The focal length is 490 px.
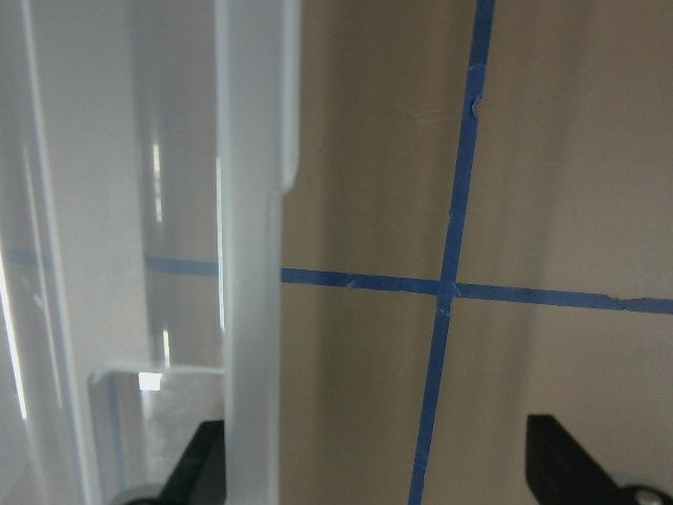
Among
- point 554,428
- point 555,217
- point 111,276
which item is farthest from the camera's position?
point 111,276

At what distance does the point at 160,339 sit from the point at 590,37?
32.7 centimetres

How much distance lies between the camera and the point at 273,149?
298 millimetres

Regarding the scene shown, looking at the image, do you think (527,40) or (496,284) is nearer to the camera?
(527,40)

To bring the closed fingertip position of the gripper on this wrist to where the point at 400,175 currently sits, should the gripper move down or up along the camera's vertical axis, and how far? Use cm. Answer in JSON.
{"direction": "up", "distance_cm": 10.5}

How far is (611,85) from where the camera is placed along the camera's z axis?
10.92 inches

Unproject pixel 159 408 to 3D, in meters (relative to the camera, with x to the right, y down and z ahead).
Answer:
(-0.131, 0.114, 0.358)

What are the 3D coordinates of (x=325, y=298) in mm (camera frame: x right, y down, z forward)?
(-9, 30, 325)

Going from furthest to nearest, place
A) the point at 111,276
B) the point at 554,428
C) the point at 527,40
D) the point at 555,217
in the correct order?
the point at 111,276 → the point at 555,217 → the point at 527,40 → the point at 554,428

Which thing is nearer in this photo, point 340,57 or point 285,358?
point 340,57

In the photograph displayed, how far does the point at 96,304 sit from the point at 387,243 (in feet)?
0.67

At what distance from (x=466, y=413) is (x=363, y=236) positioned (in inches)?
5.87

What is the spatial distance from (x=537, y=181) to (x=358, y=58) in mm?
130

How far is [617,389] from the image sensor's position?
33.4 cm

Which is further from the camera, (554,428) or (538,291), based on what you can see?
(538,291)

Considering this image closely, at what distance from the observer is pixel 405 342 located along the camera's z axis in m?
0.33

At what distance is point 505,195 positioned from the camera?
0.981 ft

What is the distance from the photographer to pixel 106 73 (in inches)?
11.40

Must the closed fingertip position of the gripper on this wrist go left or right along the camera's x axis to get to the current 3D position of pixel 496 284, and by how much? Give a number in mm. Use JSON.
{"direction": "right", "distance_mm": 90}

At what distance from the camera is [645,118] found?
0.28 meters

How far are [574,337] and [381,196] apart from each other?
6.31 inches

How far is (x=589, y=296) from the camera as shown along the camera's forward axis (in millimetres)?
315

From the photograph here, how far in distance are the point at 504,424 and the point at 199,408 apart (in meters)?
0.22

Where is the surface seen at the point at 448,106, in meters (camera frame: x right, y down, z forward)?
(0.064, -0.085, 0.286)

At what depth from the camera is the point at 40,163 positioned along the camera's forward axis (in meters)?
0.31

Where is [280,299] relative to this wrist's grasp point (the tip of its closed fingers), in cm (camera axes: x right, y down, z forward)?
(-5.1, -2.6, 16.7)

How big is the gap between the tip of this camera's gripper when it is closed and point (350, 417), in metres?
0.20
